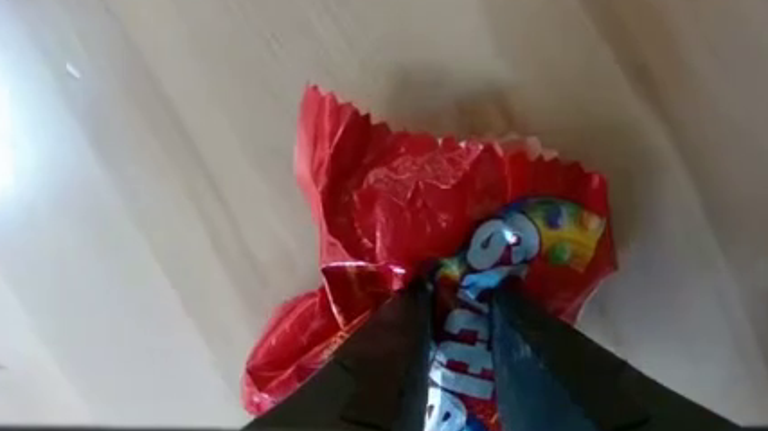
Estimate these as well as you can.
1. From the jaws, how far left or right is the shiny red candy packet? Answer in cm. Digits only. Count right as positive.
-0.2
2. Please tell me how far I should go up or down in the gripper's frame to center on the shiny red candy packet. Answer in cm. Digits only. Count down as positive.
-2.3
